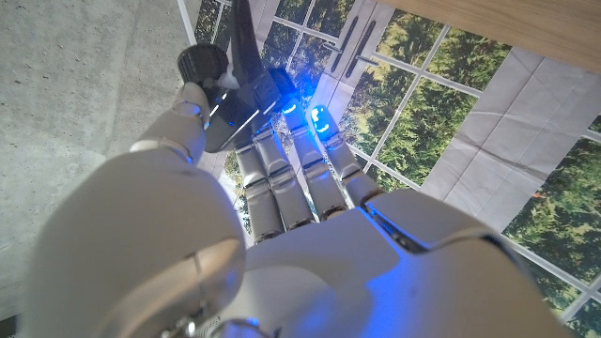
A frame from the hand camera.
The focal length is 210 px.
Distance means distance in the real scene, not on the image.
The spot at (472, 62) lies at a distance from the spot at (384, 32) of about 18.4 centimeters.
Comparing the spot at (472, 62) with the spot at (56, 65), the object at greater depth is the spot at (56, 65).
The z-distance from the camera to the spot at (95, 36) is 63.1 centimeters.
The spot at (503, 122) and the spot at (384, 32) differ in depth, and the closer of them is the spot at (503, 122).
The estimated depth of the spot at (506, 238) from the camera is 38.3 centimeters.
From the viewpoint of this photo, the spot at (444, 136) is 42.4 centimeters away.
